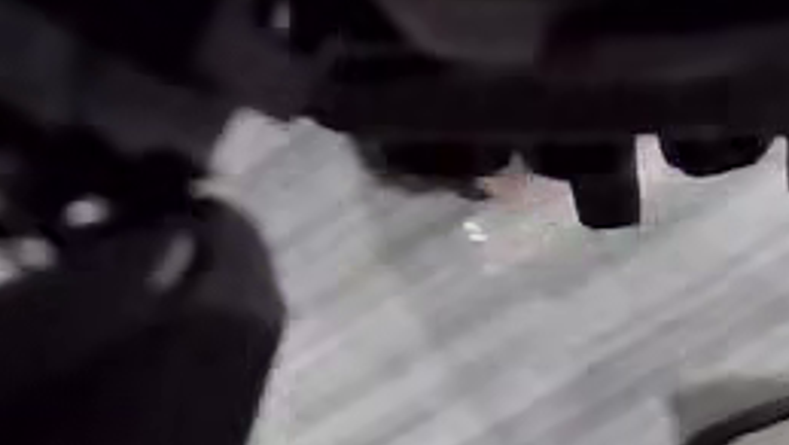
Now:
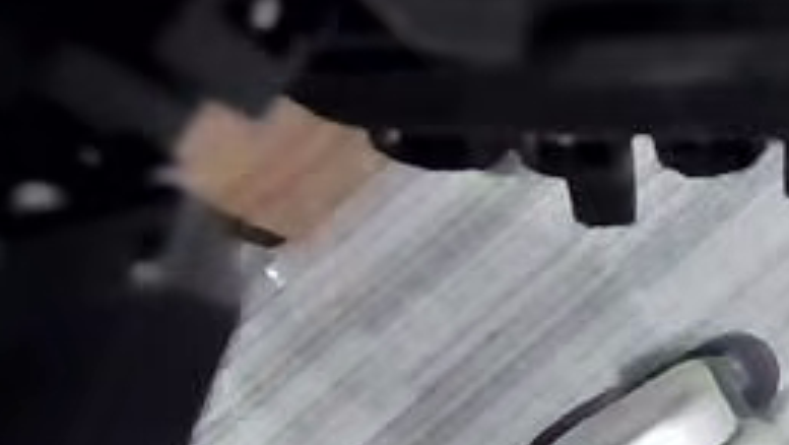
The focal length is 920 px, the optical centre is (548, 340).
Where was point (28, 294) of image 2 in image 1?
on the gripper
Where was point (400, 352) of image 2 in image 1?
[577, 323]
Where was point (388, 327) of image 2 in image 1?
[572, 297]
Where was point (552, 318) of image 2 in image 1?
[738, 316]
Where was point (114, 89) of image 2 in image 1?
on the gripper
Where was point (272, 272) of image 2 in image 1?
[472, 226]
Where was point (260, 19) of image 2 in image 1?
on the gripper
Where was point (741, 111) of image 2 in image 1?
on the gripper
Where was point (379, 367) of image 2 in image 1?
[553, 334]
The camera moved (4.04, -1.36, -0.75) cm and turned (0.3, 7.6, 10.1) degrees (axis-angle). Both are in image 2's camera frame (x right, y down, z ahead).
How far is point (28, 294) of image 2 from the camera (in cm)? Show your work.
Match in image 1: it moves with the camera, so can't triangulate
Depth by eye ≈ 4.8 cm
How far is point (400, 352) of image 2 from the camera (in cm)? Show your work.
Match in image 1: (577, 323)
Lens distortion: small
With the camera's turn undone = (577, 323) rotated by (-0.3, -7.6, -10.1) degrees = (452, 334)
Shift in x = 452 - 400 = 52 px
Pixels from centre = 452 - 548 = -96 px
Depth = (focal length * move right - pixels from centre * move ahead) / shift = (920 * 4.04 - (-96) * (-0.75)) / 52 = (3716.8 - 72) / 52 = 3644.8 / 52 = 70.1 cm
